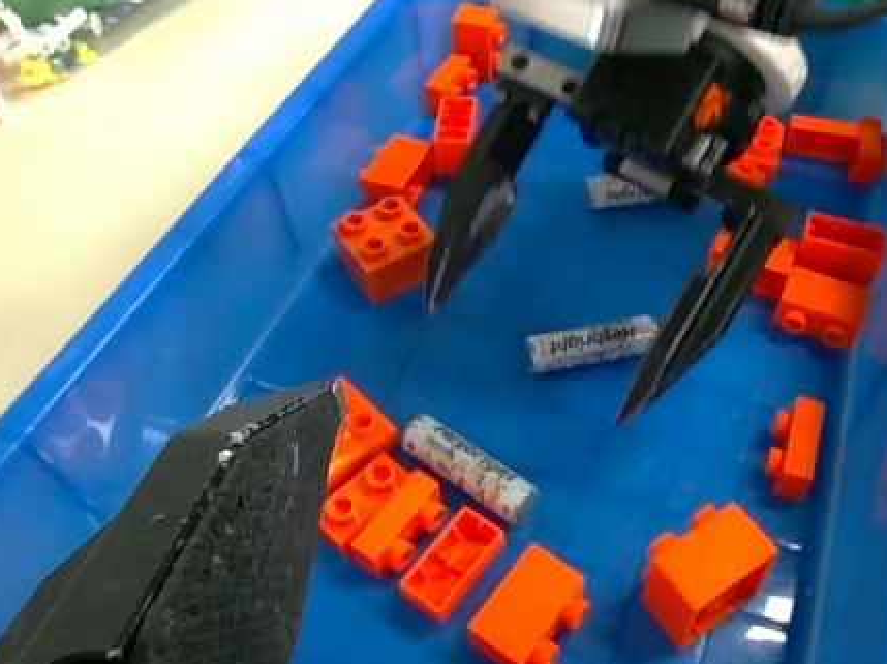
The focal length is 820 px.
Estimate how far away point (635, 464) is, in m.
0.27
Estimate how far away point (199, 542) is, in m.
0.07
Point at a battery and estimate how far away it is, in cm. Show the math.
Location: (488, 480)
Opposite edges: (408, 425), (528, 509)
Apparent span = sqrt((528 - 408)**2 + (509 - 425)**2) = 146 px
Real span ~ 4.7 cm
Depth = focal length * real span / apparent span = 820 * 4.7 / 146 = 26.4 cm
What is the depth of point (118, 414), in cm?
23.5
